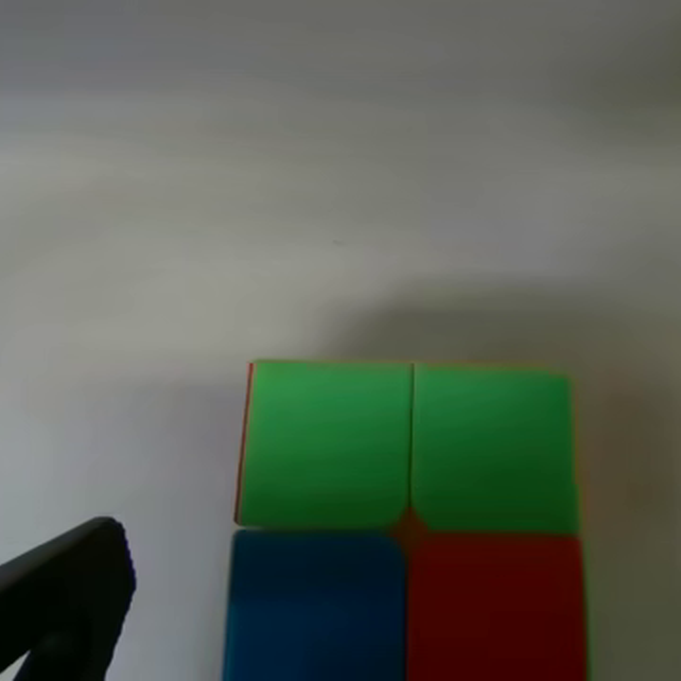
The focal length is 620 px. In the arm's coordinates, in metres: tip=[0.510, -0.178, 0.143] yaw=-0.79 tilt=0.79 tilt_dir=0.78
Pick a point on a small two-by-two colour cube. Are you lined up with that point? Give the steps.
Small two-by-two colour cube: pixel (409, 566)
Spot straight below the gripper: (426, 536)
Error right in the image ≈ -0.002 m
Error up in the image ≈ -0.005 m
Image right, in the arm's axes = (cos(yaw), sin(yaw)) = (cos(-0.79), sin(-0.79)) = (0.704, -0.710)
Image up, in the arm's axes = (-sin(yaw), cos(yaw)) = (0.710, 0.704)
Move = error right * image right + error up * image up = -0.002 * (0.704, -0.710) + (-0.005) * (0.710, 0.704) = (-0.005, -0.002) m
Target = tip + move = (0.510, -0.178) + (-0.005, -0.002) = (0.505, -0.180) m
Length of the move = sqrt((-0.005)^2 + (-0.002)^2) = 0.005 m
Lined up (within 0.02 m)? 0.005 < 0.02, so yes
